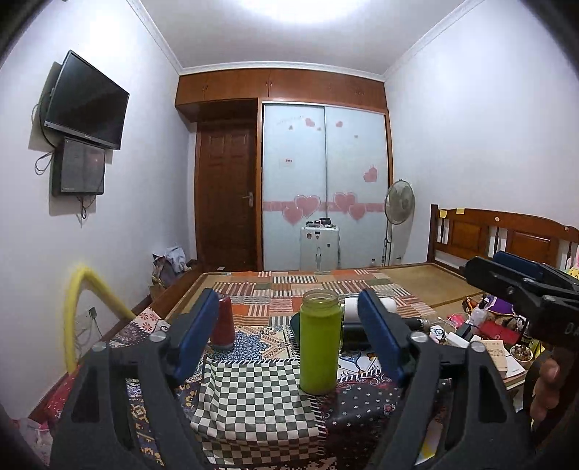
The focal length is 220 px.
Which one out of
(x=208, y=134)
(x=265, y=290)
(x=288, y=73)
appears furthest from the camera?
(x=208, y=134)

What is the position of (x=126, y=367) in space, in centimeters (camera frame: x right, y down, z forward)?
(-5.9, 4.9, 5.4)

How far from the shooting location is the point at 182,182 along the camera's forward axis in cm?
259.4

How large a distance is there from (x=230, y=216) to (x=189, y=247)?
74.2cm

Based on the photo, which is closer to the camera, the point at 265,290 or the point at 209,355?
the point at 209,355

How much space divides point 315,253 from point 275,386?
5.774 feet

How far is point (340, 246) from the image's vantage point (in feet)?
8.080

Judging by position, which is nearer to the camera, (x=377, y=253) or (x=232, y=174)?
(x=377, y=253)

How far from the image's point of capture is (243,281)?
1405 millimetres

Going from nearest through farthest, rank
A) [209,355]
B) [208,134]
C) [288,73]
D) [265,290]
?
[209,355]
[265,290]
[288,73]
[208,134]

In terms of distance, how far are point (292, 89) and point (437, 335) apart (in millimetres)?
2570

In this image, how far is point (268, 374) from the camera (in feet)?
1.184

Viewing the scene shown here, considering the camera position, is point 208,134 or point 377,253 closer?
point 377,253

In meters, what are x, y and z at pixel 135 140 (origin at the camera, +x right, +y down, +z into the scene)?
(-1.258, -0.769, 1.389)

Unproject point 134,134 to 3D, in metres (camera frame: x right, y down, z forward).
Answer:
(-1.255, -0.812, 1.353)

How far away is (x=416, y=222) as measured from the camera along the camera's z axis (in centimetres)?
197.5

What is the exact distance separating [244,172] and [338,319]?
9.207ft

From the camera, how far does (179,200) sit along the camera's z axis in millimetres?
2513

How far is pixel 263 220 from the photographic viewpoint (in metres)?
2.377

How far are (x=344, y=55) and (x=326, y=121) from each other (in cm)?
86.6

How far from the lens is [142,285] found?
62.46 inches

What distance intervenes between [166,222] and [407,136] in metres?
2.738

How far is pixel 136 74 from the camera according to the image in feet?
3.700
